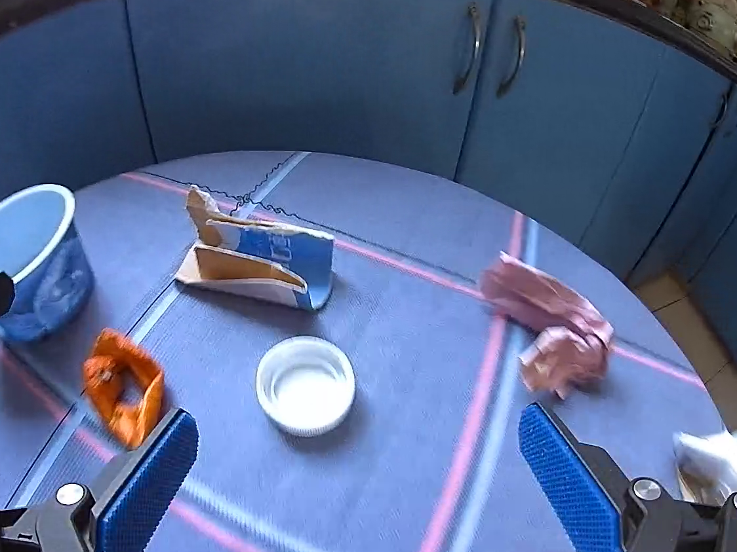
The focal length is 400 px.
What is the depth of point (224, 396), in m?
0.165
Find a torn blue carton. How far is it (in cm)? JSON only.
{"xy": [260, 268], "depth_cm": 18.3}
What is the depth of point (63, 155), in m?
0.315
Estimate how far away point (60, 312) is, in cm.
16.9
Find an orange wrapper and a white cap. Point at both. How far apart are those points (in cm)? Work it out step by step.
Orange wrapper: pixel (122, 386), depth ≈ 15.9 cm
White cap: pixel (306, 386), depth ≈ 16.7 cm
Gap across the image ≈ 8.6 cm
Depth gap = 16.7 - 15.9 = 0.8 cm
Total distance = sqrt(gap across the image^2 + depth gap^2) = sqrt(8.6^2 + 0.8^2) = 8.6 cm
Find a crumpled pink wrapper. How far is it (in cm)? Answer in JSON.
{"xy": [549, 334], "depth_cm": 17.1}
